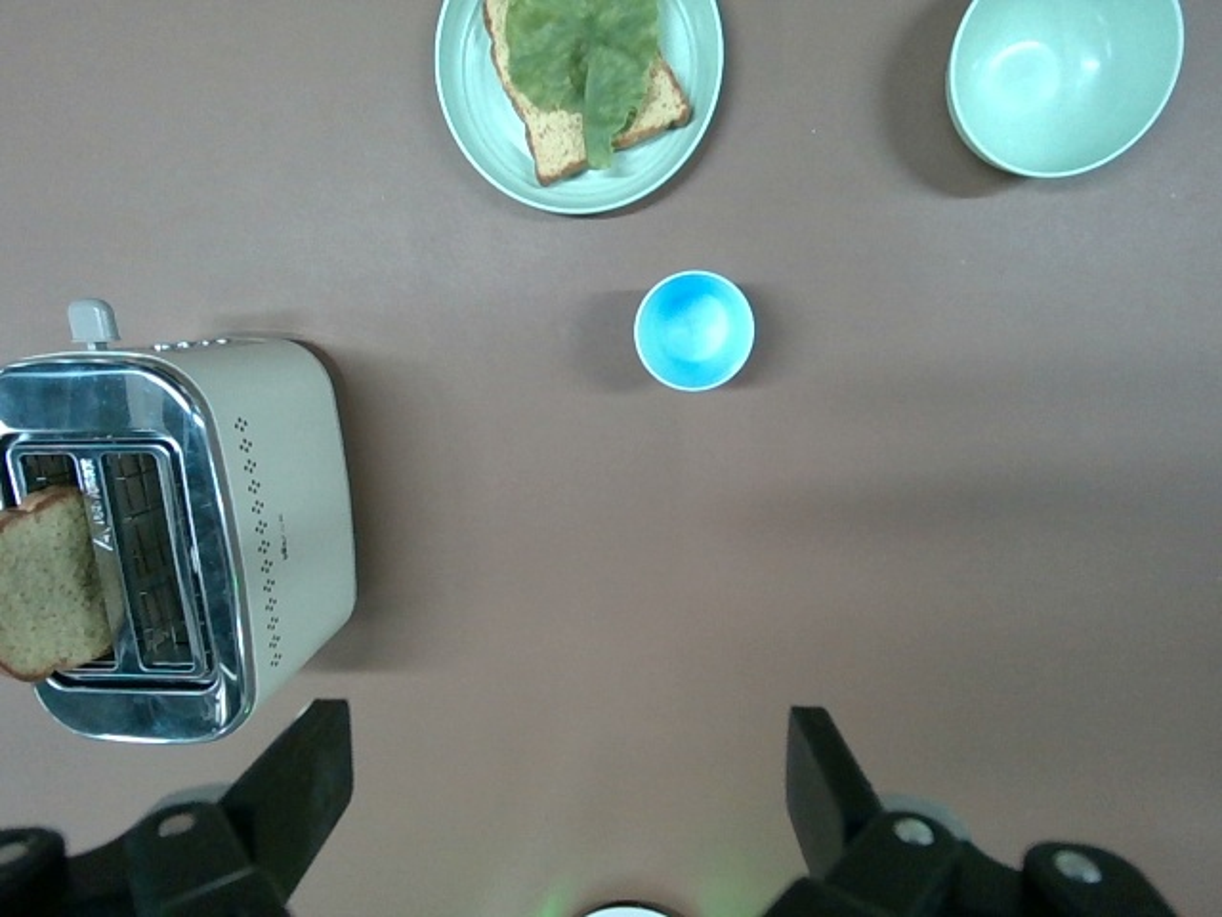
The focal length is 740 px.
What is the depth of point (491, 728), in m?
0.653
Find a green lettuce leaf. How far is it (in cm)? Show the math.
Location: (583, 56)
Edge pixels: (516, 84), (646, 84)
Size in the image = 646 - 516 = 130 px
Physical size ~ 8.9 cm
Distance = focal length * physical size / size in the image = 740 * 8.9 / 130 = 50.7 cm
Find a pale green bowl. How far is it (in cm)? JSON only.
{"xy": [1058, 85], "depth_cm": 49.4}
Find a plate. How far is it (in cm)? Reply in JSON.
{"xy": [485, 125], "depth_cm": 53.3}
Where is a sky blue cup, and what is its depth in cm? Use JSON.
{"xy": [694, 333], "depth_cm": 55.6}
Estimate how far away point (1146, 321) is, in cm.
53.0
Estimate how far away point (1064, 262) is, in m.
0.527
